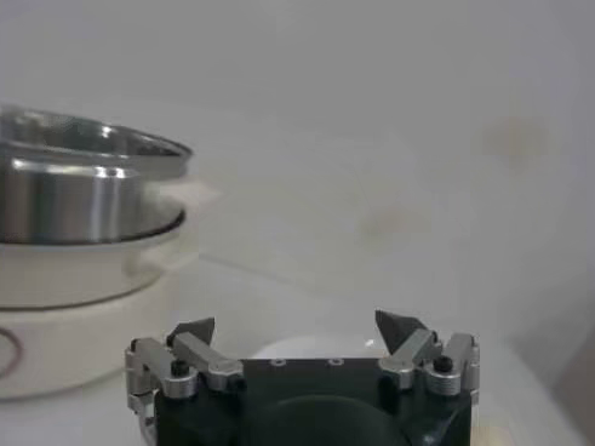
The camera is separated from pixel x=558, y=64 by 0.581 m.
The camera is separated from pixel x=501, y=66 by 0.590 m.
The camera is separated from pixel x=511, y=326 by 0.646 m.
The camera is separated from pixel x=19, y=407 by 0.293 m.
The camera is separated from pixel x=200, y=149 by 0.665 m.
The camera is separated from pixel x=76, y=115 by 0.697 m.
